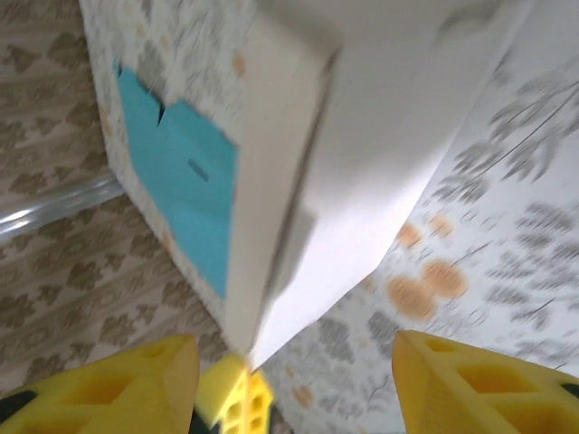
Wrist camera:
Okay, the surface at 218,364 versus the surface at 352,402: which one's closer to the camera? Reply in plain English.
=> That would be the surface at 218,364.
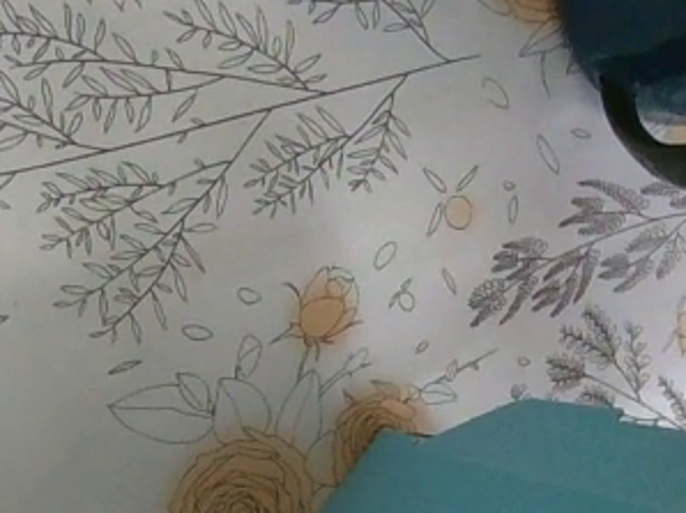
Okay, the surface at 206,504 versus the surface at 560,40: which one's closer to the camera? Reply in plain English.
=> That would be the surface at 206,504.
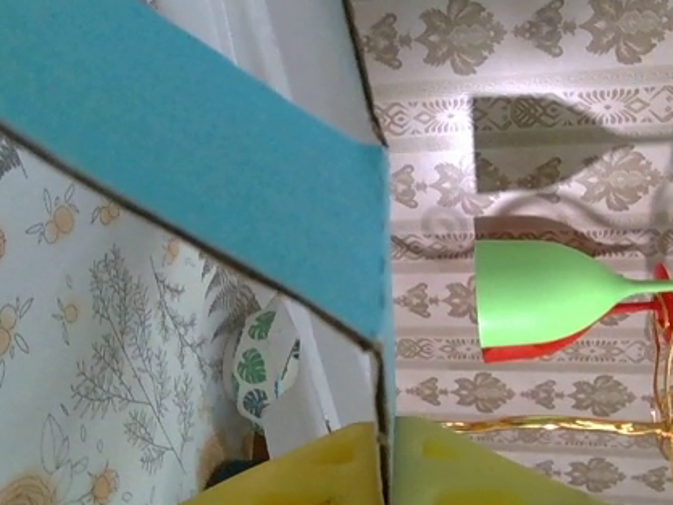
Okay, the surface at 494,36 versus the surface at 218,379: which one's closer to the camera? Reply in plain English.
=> That would be the surface at 218,379.
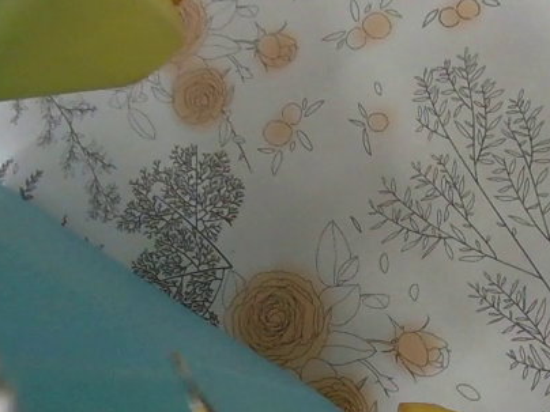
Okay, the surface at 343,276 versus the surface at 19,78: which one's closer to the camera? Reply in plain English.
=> That would be the surface at 19,78.
